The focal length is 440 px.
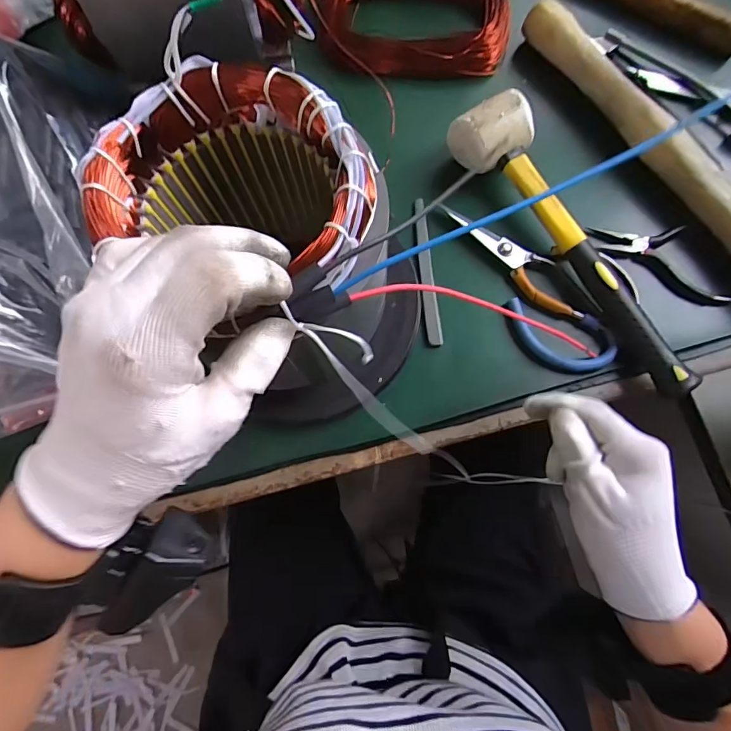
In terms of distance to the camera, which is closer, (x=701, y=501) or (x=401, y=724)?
(x=401, y=724)

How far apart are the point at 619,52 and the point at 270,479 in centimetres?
51.6

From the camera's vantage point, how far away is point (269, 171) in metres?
0.265

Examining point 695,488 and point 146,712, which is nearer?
point 695,488

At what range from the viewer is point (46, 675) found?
0.730 ft

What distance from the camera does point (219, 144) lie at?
255 millimetres

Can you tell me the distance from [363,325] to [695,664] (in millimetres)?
278

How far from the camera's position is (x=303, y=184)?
263 millimetres

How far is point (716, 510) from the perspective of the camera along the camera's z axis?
0.536 m

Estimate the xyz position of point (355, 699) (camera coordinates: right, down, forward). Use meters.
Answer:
(-0.006, 0.208, 0.276)

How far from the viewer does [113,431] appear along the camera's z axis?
156 mm

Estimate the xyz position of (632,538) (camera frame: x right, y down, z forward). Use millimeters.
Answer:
(146, 95, 241)

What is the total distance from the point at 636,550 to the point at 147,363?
25.9cm

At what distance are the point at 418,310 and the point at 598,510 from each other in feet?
0.630

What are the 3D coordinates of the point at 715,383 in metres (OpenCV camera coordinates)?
(0.383, 0.020, 0.484)

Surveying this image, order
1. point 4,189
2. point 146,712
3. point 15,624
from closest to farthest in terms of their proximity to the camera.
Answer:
point 15,624, point 4,189, point 146,712

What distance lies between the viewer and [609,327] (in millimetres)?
353

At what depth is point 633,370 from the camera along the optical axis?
14.23 inches

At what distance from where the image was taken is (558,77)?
0.419 meters

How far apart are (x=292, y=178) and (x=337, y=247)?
9.2cm

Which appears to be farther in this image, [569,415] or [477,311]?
[477,311]

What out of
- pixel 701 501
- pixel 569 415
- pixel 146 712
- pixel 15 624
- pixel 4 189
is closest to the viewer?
pixel 15 624

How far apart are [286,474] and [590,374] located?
25.8 centimetres
